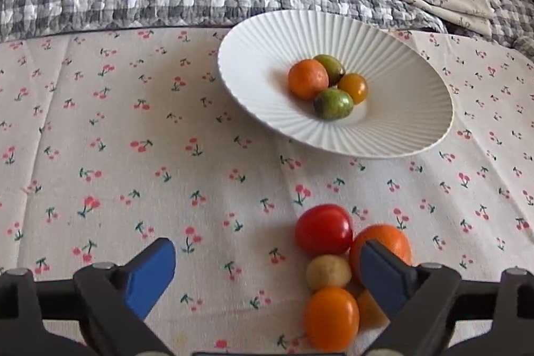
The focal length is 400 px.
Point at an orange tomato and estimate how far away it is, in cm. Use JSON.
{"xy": [353, 84], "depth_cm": 34.8}
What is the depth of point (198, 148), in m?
0.30
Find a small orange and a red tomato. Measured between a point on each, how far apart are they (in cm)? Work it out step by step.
Small orange: pixel (306, 77), depth ≈ 33.7 cm
Red tomato: pixel (324, 228), depth ≈ 23.8 cm
Offset across the image ≈ 11.1 cm
Depth offset = 33.7 - 23.8 = 9.9 cm
Straight-line distance = √(offset across the image² + depth offset²) = √(11.1² + 9.9²) = 14.9 cm
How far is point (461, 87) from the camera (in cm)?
42.5
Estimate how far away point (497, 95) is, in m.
0.42
